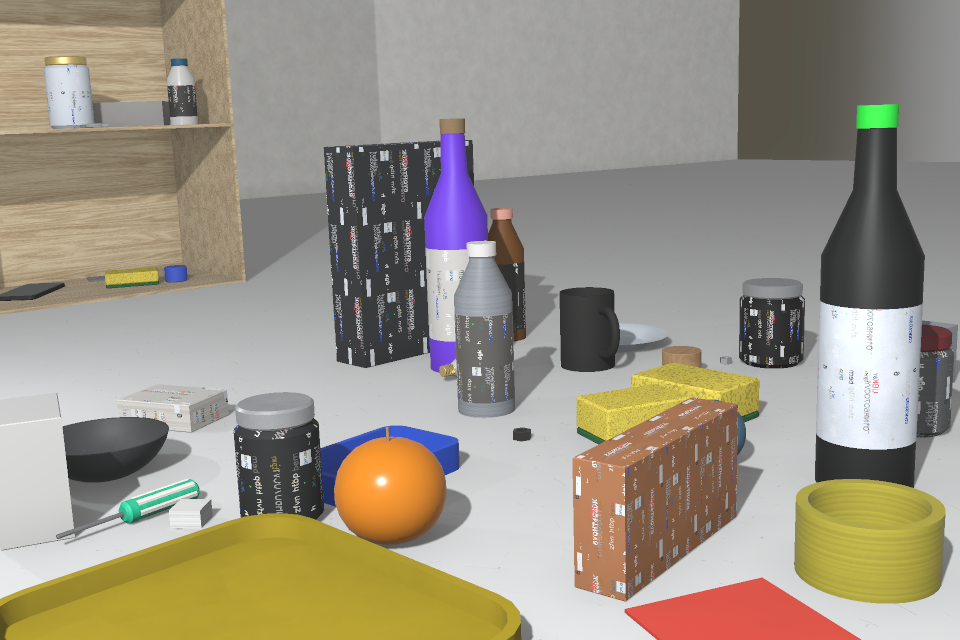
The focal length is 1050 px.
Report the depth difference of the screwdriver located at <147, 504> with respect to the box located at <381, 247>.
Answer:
Around -47.9cm
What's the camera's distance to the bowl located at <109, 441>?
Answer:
Around 98.2cm
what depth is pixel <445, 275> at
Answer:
Around 123.9cm
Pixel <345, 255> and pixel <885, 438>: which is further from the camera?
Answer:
Pixel <345, 255>
